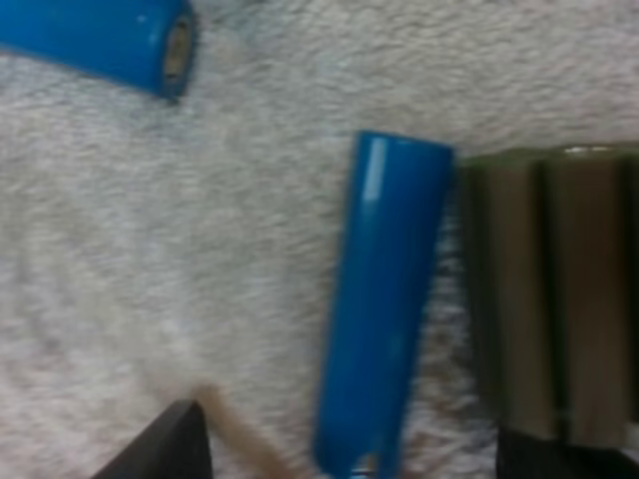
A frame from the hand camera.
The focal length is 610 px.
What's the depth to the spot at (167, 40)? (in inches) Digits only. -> 4.0
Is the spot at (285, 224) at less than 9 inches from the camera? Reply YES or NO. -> YES
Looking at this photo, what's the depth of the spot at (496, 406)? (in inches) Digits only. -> 3.8
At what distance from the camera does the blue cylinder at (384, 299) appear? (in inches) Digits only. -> 4.2
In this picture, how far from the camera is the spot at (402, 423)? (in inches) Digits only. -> 4.6
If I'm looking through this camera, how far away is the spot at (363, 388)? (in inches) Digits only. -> 4.3
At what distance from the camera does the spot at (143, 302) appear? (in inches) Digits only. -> 5.0
